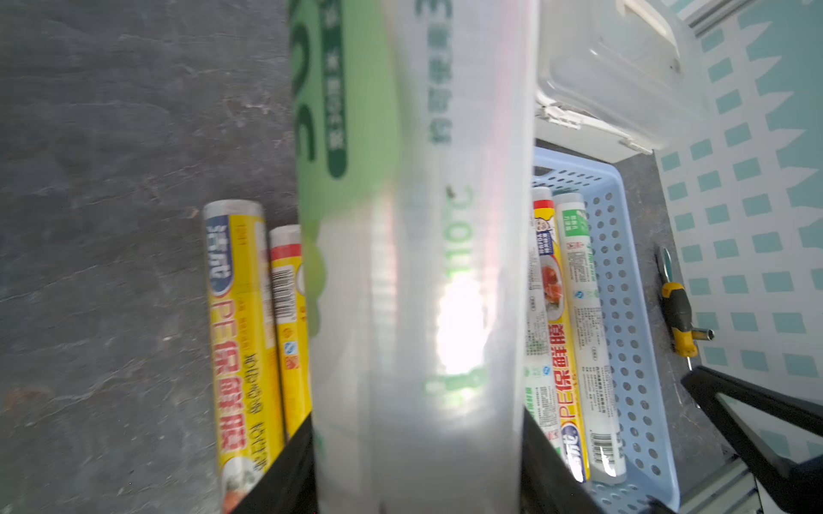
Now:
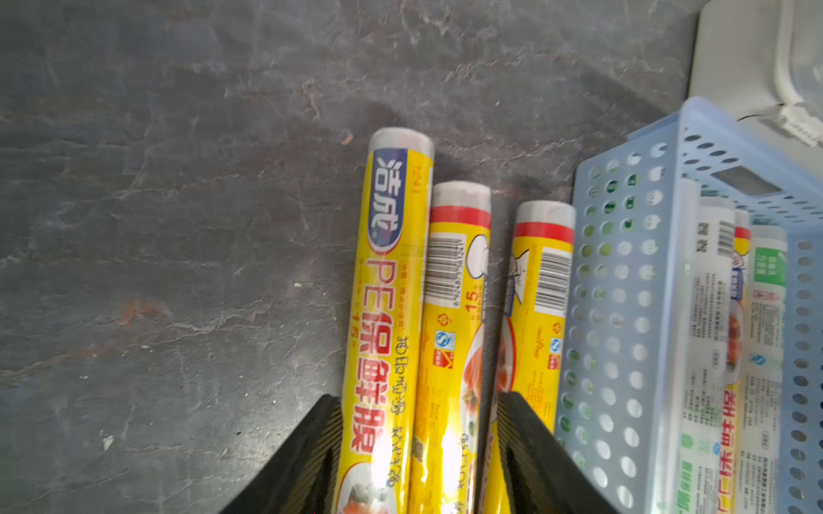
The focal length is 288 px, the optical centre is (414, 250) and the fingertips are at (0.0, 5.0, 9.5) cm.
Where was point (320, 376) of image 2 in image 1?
[201, 406]
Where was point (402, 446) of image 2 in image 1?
[264, 436]
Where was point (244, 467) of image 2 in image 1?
[142, 498]
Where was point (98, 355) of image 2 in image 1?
out of view
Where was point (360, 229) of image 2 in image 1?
[206, 282]
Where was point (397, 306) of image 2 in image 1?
[240, 332]
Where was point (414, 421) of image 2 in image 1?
[281, 417]
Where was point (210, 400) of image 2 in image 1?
[99, 451]
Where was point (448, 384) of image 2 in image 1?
[298, 380]
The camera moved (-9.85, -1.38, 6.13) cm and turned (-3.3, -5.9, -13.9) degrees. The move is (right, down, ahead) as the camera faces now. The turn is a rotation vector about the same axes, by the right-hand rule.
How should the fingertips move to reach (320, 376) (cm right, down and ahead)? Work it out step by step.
Match in image 1: (201, 406)
Lens distortion: small
Corrected for the turn = (201, 406) rotated by (3.3, 5.9, 13.9) degrees = (222, 329)
Shift in x = 222 - 320 = -98 px
Pixels from centre = 222 - 414 = -192 px
Depth = (focal length * move right - pixels from centre * move ahead) / shift = (288 * (-9.85) - (-192) * 6.13) / (-98) = (-2836.8 - (-1176.96)) / (-98) = -1659.84 / (-98) = 16.9 cm
Right of the camera: about -5.5 cm
Down from the camera: about 7.0 cm
Offset = (right, down, depth) - fingertips = (-5.5, 7.0, 16.9) - (0.0, 5.0, 9.5) = (-5.5, 2.0, 7.4) cm
Would closing now pinch that exact spot? no
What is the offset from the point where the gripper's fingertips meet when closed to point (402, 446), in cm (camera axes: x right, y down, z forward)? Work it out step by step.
Match in image 1: (264, 436)
Lens distortion: small
Corrected for the turn = (264, 436) rotated by (3.3, 5.9, 13.9) degrees = (269, 371)
Shift in x = 269 - 402 = -133 px
Pixels from centre = 269 - 414 = -145 px
Depth = (focal length * move right - pixels from centre * move ahead) / shift = (288 * (-9.85) - (-145) * 6.13) / (-133) = (-2836.8 - (-888.85)) / (-133) = -1947.95 / (-133) = 14.6 cm
Right of the camera: about -0.6 cm
Down from the camera: about 9.3 cm
Offset = (right, down, depth) - fingertips = (-0.6, 9.3, 14.6) - (0.0, 5.0, 9.5) = (-0.6, 4.3, 5.1) cm
Would closing now pinch that exact spot? no
